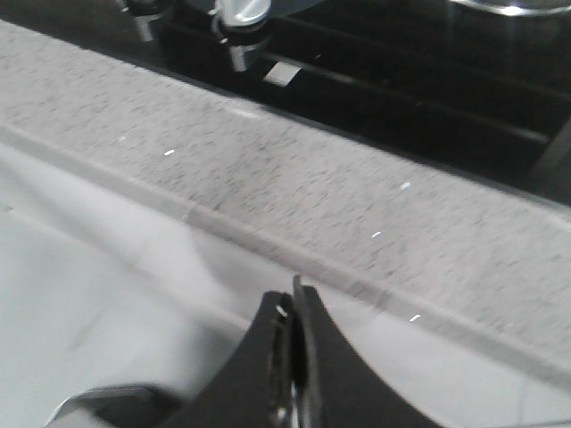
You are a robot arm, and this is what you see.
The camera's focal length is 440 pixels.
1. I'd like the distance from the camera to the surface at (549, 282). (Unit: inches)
9.6
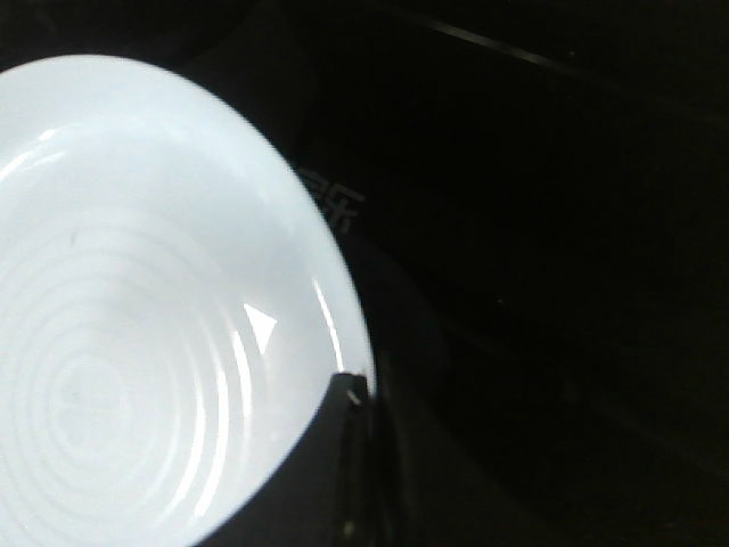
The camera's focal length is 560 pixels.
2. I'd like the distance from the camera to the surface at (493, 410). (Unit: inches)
6.8
